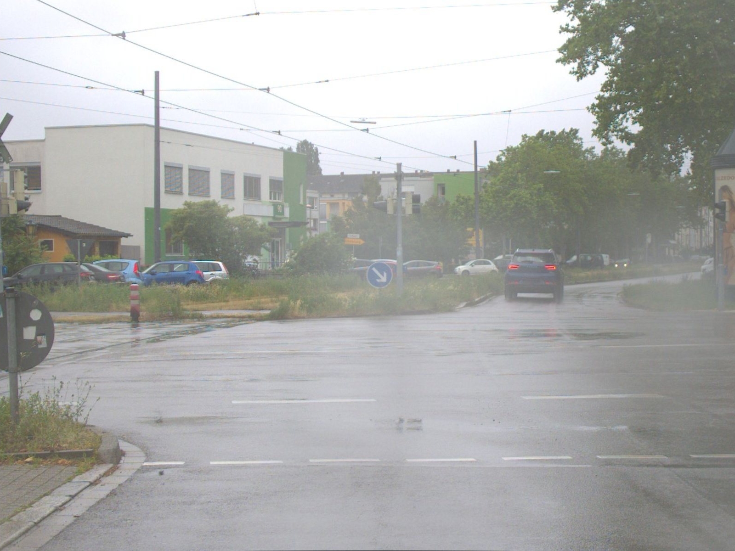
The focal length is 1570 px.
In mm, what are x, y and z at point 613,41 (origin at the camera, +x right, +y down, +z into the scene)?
(7885, -7473, 50493)

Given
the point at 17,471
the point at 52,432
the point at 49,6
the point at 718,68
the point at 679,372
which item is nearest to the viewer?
the point at 49,6

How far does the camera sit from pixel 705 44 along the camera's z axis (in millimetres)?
49080

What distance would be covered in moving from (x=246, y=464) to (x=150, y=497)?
1404 millimetres

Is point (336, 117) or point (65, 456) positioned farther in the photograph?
point (336, 117)

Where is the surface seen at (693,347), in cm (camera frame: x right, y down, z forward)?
(468, 103, 2260)

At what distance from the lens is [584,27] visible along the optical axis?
56010mm

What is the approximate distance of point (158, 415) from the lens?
14385 millimetres

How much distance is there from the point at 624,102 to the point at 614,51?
6.24 meters

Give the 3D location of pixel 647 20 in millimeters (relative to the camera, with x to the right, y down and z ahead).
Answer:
(9079, -8218, 51103)

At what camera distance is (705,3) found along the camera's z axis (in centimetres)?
4875

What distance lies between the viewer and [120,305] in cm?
4113

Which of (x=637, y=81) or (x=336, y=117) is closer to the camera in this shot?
(x=336, y=117)

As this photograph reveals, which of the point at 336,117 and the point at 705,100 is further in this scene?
the point at 705,100

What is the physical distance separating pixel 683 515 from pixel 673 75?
42.4 meters

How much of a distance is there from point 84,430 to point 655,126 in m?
51.3

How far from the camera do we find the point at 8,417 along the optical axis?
11611 millimetres

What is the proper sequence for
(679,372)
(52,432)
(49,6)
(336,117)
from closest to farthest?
(49,6), (52,432), (679,372), (336,117)

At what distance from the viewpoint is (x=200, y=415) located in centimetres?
1428

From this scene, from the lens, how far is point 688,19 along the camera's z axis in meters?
48.7

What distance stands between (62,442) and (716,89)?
40.7 m

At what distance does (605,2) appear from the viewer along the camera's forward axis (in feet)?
186

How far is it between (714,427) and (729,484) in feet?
10.8
